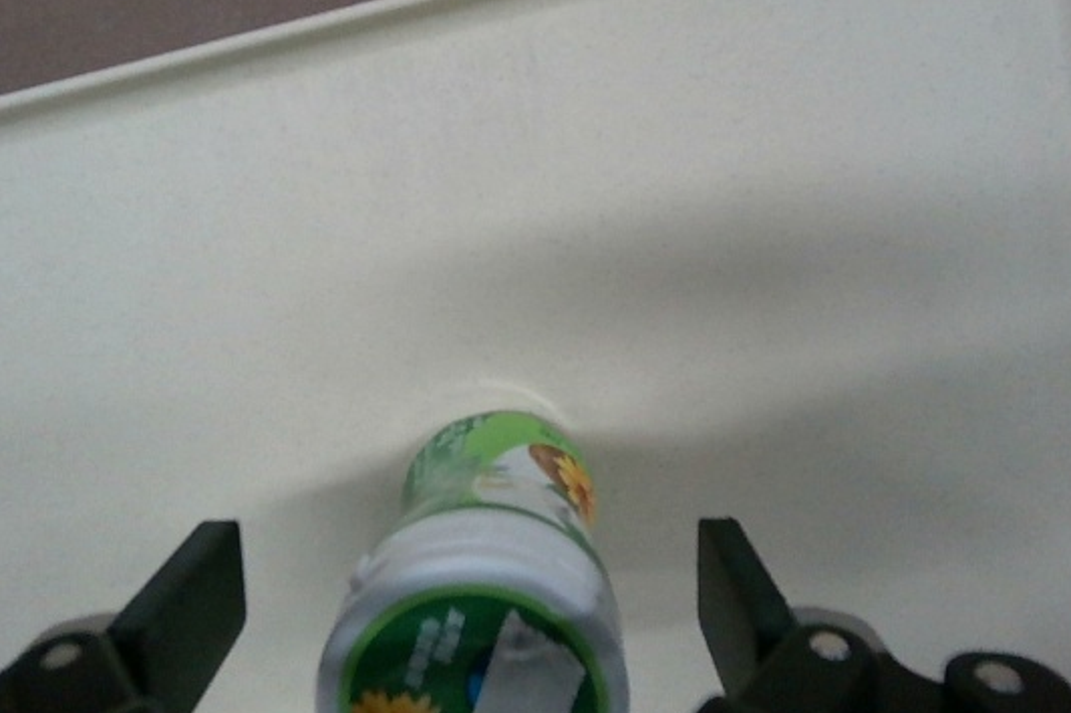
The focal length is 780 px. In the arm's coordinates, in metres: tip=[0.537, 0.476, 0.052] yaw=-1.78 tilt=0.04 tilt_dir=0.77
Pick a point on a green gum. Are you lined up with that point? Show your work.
Green gum: at (476, 623)
Spot straight below the gripper: (474, 525)
Gap right in the picture ≈ 0.003 m
Gap up in the picture ≈ -0.004 m
Picture right, in the arm's axes = (cos(yaw), sin(yaw)) = (cos(-1.78), sin(-1.78)) = (-0.208, -0.978)
Picture up, in the arm's axes = (-sin(yaw), cos(yaw)) = (0.978, -0.208)
Move = gap right · picture right + gap up · picture up = 0.003 · (-0.208, -0.978) + (-0.004) · (0.978, -0.208) = (-0.005, -0.002) m
Goal = tip + move = (0.537, 0.476) + (-0.005, -0.002) = (0.532, 0.474) m
Distance to move = √((-0.005)² + (-0.002)²) = 0.005 m
Lined up (within 0.02 m)? 0.005 < 0.02, so yes
